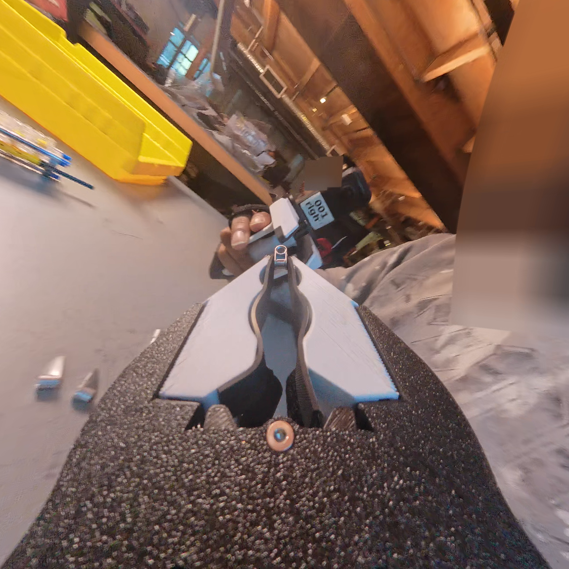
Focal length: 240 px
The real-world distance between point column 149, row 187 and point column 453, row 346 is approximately 543 mm.
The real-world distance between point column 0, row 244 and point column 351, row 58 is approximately 4524 mm.
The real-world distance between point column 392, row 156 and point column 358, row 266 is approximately 4684 mm.
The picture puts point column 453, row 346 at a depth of 243 mm.
